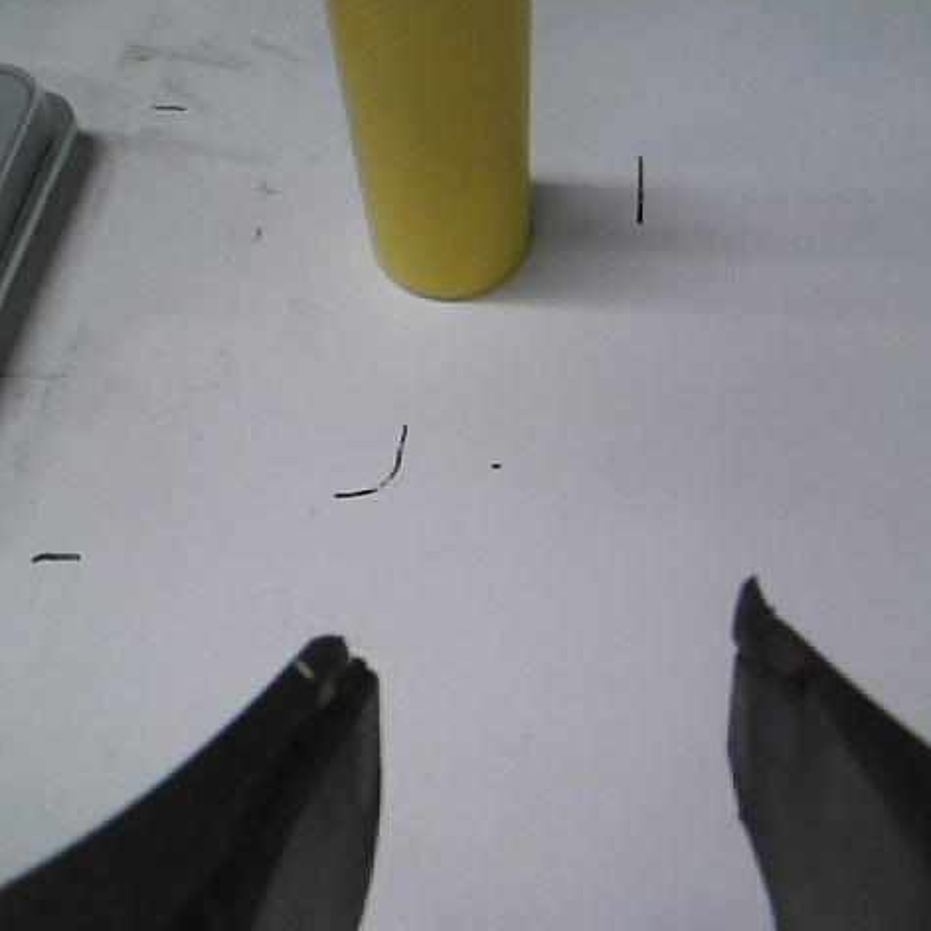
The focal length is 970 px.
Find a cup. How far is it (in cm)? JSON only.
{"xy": [431, 56], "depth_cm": 27.9}
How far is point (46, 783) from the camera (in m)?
0.288
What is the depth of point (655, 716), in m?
0.299
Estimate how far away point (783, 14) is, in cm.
46.7
